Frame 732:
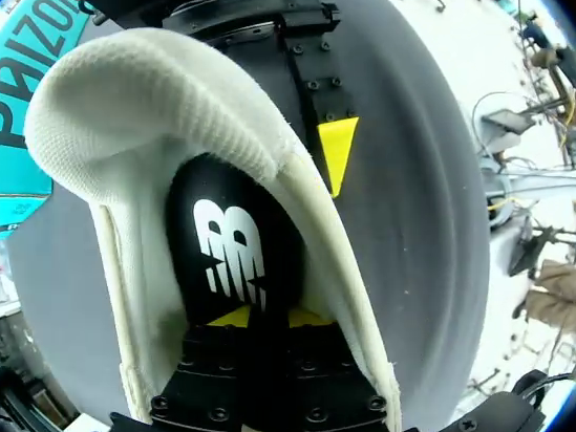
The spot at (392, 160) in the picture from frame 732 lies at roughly 12.9 centimetres from the camera.
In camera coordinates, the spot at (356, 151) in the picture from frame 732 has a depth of 12.9 centimetres.
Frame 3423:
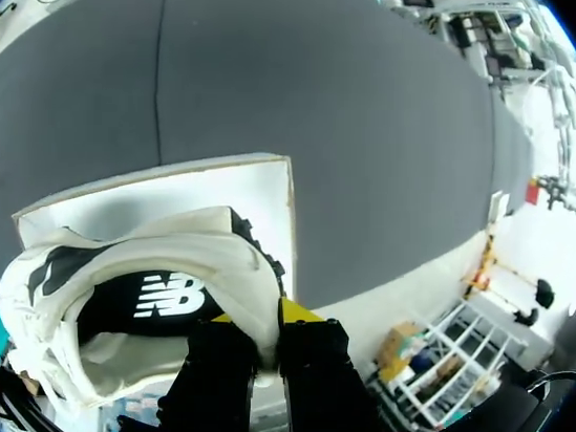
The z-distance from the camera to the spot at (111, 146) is 22.8 centimetres.
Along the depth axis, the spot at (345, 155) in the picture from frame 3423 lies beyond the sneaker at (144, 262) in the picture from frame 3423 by 28.4 centimetres.
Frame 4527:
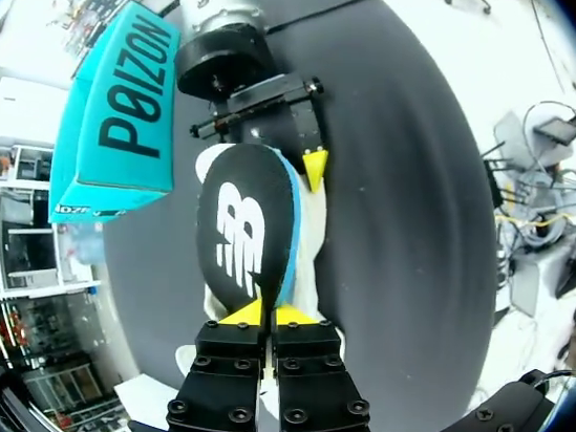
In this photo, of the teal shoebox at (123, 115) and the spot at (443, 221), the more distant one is the teal shoebox at (123, 115).
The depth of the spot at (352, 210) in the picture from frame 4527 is 21.4 centimetres.
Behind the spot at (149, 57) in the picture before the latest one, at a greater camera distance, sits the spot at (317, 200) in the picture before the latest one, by 16.6 centimetres.
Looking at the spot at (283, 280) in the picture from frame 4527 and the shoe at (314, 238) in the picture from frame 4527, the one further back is the shoe at (314, 238) in the picture from frame 4527.
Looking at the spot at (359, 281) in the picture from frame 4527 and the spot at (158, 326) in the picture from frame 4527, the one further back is the spot at (158, 326) in the picture from frame 4527.
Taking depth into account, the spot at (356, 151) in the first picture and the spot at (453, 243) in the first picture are 10.0 centimetres apart.
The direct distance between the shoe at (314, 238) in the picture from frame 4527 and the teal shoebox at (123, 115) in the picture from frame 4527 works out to 29.4 centimetres.
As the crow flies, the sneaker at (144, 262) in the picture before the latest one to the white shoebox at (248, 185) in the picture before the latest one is 14.8 centimetres.
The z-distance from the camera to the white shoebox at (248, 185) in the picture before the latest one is 21.9 centimetres.
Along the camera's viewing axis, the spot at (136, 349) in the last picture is 36.1 centimetres out.
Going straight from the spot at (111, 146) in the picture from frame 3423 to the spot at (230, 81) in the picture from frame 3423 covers 19.4 centimetres.
